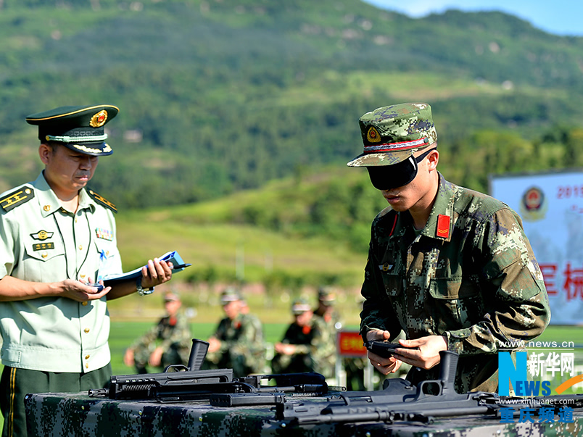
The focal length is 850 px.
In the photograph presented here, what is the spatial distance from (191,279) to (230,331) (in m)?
66.3

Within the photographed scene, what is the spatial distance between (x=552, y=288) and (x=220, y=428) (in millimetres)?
8675

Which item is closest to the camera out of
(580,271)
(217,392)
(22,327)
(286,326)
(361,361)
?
(217,392)

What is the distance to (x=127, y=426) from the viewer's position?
108 inches

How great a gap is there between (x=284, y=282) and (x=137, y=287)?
75.7m

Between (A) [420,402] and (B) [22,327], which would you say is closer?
(A) [420,402]

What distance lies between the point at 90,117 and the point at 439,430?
2.61 metres

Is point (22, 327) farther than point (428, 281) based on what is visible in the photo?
Yes

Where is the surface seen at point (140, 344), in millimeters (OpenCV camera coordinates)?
(-2468, 2060, 13913)

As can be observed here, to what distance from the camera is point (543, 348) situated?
9.70 feet

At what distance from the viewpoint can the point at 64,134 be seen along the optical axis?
13.1 ft

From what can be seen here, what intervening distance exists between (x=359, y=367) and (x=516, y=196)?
3.71m

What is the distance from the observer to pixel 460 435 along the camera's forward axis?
2073mm

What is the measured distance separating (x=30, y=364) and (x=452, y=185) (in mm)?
2036

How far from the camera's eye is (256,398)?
102 inches

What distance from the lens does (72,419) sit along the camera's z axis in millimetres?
2944

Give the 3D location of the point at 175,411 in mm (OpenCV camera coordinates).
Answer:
(-351, 588, 2589)

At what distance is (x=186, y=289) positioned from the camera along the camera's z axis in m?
77.7

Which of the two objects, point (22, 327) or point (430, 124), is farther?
point (22, 327)

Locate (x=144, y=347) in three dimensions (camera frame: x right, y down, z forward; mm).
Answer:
(-2385, 2097, 13843)

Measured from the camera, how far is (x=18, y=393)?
3.80 metres

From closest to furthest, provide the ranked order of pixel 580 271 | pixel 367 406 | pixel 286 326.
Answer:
pixel 367 406, pixel 580 271, pixel 286 326

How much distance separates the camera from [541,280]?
2.98m
